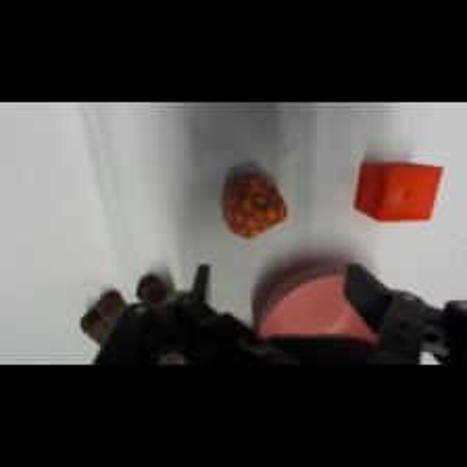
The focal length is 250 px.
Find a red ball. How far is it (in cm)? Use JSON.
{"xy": [253, 203], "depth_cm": 25.4}
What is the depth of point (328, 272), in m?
0.292
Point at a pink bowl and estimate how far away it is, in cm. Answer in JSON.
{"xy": [309, 307], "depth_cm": 35.7}
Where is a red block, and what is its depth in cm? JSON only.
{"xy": [399, 190], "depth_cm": 26.0}
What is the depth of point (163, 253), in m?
0.323
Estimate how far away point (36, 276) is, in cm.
32.4
